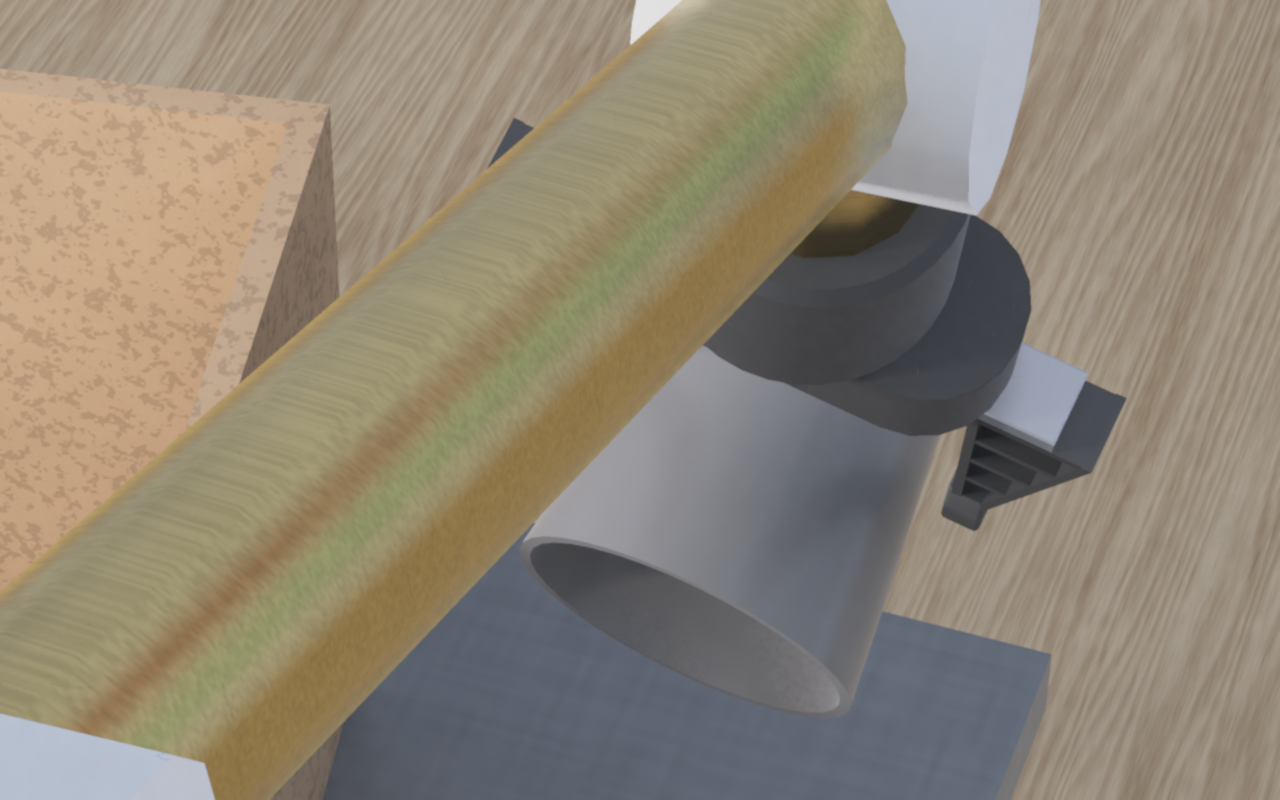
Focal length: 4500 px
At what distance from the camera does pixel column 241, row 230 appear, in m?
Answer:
~1.22 m
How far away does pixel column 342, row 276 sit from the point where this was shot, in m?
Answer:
~2.81 m
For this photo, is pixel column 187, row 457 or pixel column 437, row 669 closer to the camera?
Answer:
pixel column 187, row 457
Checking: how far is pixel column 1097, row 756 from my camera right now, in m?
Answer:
~2.52 m
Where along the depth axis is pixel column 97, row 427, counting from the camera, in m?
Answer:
~1.28 m
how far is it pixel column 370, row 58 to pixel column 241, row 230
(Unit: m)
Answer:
~1.75 m
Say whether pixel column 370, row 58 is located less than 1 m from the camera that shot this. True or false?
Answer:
false
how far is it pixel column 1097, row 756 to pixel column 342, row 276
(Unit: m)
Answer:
~0.59 m
